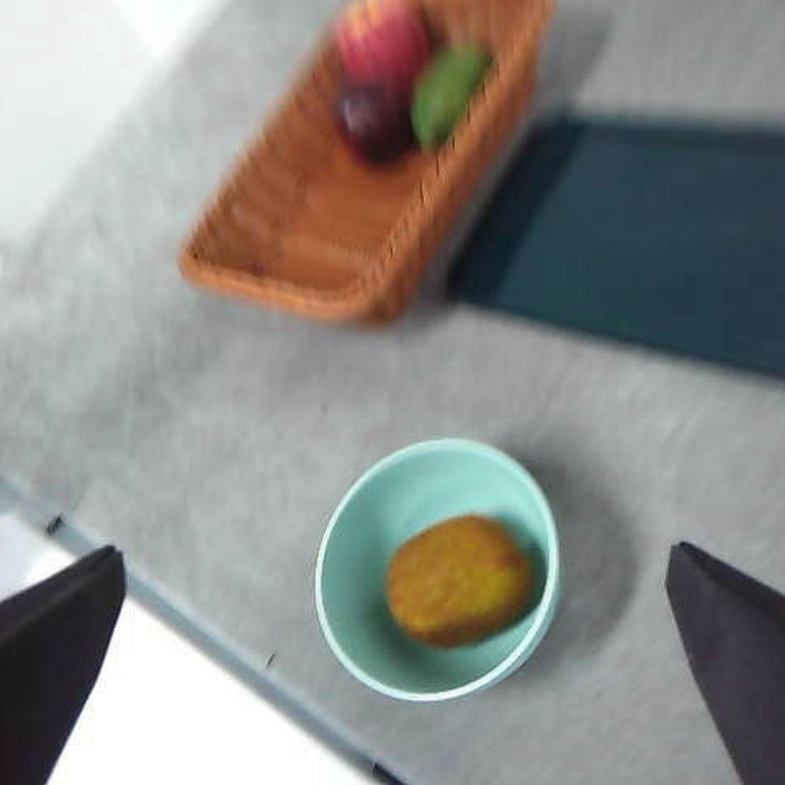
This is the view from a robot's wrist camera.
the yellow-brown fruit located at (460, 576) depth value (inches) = 13.3
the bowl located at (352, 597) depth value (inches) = 14.4
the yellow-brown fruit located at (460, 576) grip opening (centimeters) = 6.9
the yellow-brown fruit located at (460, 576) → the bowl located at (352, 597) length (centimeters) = 6.1
